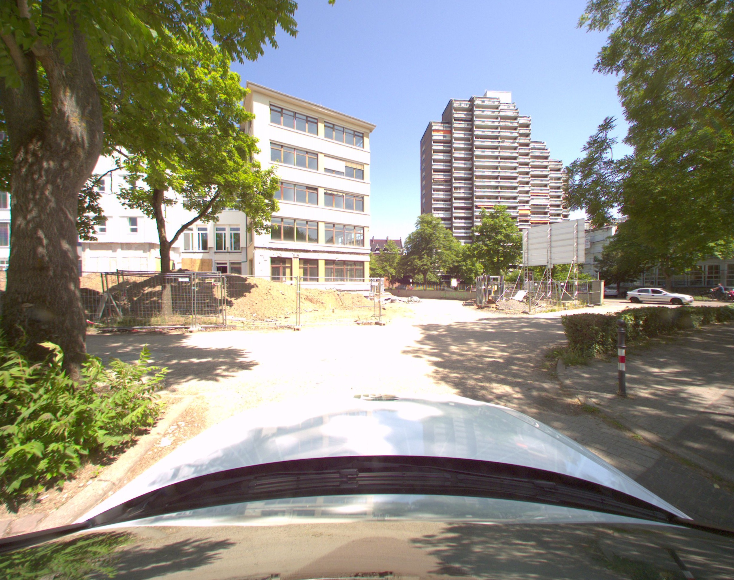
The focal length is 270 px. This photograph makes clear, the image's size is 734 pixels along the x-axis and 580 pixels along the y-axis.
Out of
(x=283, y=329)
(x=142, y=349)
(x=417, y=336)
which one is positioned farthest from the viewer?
(x=283, y=329)

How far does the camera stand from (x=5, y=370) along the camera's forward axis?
6.76 ft

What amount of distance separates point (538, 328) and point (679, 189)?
597cm

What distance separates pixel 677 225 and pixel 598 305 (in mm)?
13667

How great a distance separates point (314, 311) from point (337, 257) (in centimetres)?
1520

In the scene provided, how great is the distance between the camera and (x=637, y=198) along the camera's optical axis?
674cm

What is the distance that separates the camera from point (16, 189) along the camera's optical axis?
2.59 m

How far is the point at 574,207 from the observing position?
7606mm

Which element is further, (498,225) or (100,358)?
(498,225)

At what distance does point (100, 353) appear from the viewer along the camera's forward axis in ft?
8.22

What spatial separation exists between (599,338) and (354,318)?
408 inches

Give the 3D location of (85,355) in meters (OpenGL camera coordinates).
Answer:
(-2.89, -0.67, -2.77)

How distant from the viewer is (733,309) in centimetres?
1195

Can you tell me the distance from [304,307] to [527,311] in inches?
543

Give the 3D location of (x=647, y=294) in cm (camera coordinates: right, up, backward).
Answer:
(2497, -54, -2492)

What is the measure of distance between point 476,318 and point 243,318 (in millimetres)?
11747

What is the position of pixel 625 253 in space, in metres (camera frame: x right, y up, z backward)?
(35.23, 4.85, -38.24)

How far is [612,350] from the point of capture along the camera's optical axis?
20.0ft

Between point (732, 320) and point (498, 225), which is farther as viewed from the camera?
point (498, 225)

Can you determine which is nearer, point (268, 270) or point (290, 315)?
point (290, 315)

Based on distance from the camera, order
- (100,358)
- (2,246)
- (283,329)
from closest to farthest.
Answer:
1. (100,358)
2. (283,329)
3. (2,246)

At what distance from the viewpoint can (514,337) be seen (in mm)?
8508

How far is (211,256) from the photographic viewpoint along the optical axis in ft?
106
